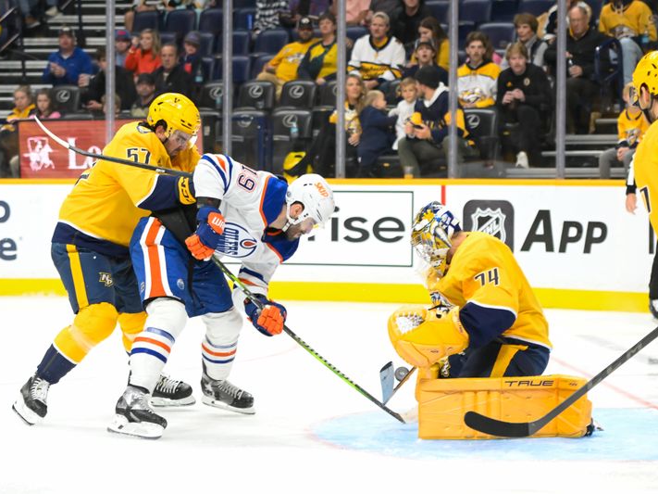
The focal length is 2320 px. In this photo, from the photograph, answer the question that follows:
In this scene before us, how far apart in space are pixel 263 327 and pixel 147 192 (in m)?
0.63

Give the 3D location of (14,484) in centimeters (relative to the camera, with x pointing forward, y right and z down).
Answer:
(661, -90, 67)

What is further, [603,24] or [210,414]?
[603,24]

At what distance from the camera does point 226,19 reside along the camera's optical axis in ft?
57.5

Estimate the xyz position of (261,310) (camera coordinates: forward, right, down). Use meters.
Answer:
(8.23, -0.24, 0.22)

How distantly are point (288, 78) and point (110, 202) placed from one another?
29.0ft

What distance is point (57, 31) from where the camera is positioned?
59.9 feet

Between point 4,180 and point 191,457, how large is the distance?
10.6m

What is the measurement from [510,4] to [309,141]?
1803mm

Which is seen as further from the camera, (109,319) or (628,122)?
(628,122)

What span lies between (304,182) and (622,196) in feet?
25.7

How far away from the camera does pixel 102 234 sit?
872cm

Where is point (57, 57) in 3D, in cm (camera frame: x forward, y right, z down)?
(1824, -213, -148)

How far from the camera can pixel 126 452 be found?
7.41 m

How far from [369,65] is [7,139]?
2.94 meters

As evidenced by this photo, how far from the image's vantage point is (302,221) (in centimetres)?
802

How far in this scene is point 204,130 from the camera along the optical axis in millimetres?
17470

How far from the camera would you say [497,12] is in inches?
666

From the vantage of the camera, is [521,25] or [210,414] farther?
[521,25]

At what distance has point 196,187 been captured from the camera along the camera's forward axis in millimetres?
7993

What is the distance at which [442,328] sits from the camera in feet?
24.3
